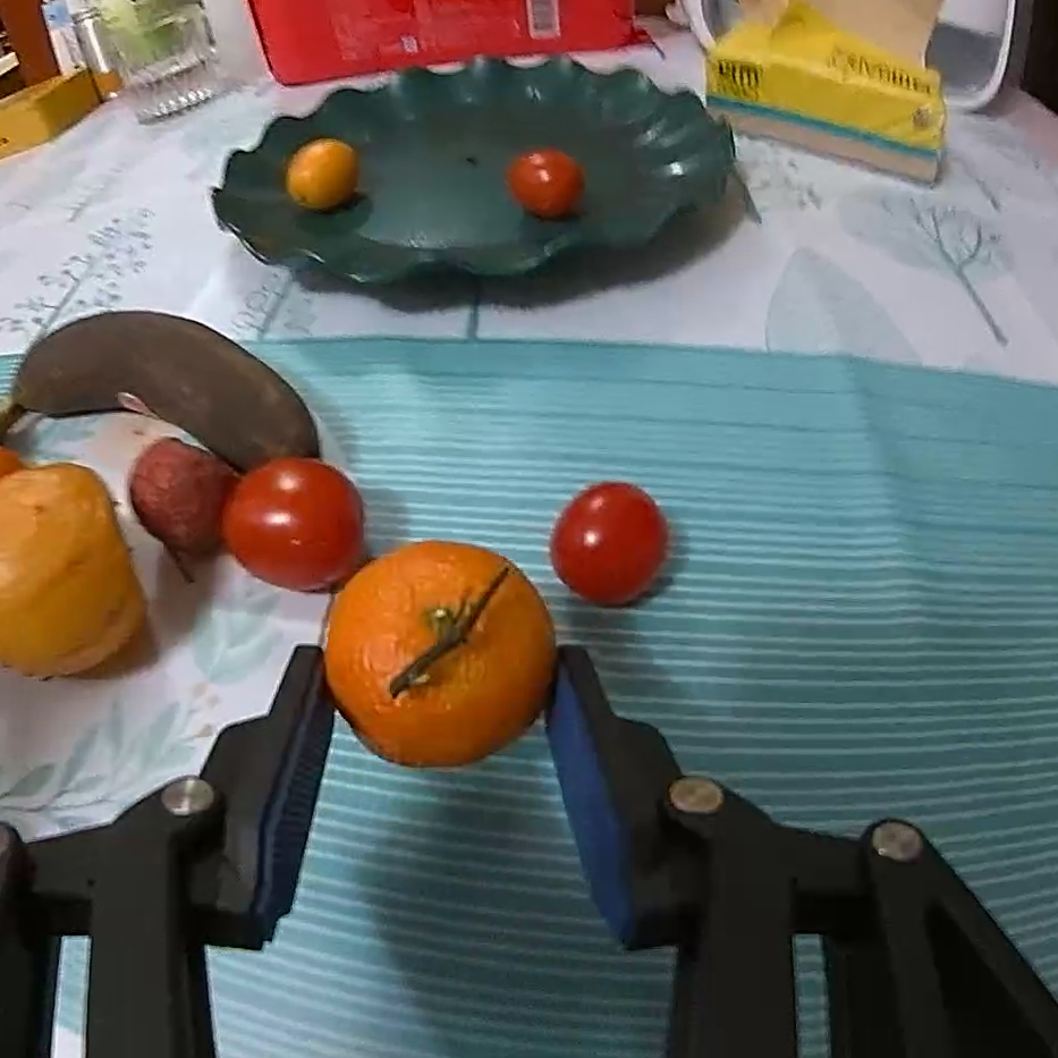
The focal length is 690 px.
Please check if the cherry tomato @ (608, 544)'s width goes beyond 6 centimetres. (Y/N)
N
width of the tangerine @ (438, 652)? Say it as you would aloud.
four centimetres
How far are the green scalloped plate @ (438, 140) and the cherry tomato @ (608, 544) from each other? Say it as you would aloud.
twenty-seven centimetres
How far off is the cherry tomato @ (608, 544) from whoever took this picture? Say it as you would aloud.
fifteen centimetres
